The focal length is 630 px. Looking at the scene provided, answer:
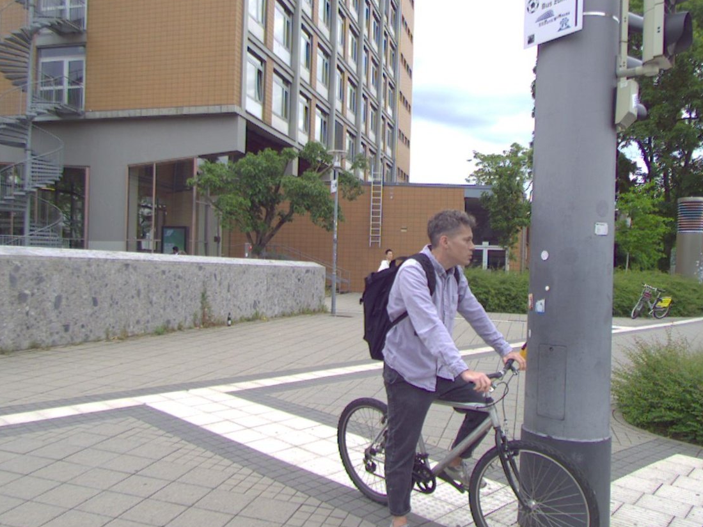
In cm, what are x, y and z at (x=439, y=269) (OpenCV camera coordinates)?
(46, 3, 333)

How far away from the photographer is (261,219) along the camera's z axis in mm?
27040

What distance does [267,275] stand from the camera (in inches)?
570

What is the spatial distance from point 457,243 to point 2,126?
3294cm

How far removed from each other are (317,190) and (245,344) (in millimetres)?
15287

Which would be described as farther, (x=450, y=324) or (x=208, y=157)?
(x=208, y=157)

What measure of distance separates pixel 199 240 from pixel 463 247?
26.0 metres

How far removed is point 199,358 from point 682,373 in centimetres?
575

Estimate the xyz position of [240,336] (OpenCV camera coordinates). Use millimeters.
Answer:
(-1910, 1212, 10843)

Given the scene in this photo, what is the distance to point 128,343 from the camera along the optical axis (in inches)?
377

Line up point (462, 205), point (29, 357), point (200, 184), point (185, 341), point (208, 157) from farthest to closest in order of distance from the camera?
1. point (208, 157)
2. point (200, 184)
3. point (185, 341)
4. point (29, 357)
5. point (462, 205)

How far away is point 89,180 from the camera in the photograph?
1148 inches

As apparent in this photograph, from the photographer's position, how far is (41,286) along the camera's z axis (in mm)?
8840

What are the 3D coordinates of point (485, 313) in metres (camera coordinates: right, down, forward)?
(0.73, 0.26, 3.49)

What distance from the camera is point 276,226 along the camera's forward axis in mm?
27030

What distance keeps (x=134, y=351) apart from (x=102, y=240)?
21971 mm

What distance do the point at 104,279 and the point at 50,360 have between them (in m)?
2.24

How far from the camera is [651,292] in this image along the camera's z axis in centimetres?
1966

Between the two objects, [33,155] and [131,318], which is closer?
[131,318]

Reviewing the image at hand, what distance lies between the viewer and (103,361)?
7859mm

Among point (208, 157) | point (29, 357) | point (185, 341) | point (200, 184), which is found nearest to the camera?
point (29, 357)

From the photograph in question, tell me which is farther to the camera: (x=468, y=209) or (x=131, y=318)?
(x=131, y=318)

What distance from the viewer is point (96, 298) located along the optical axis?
383 inches
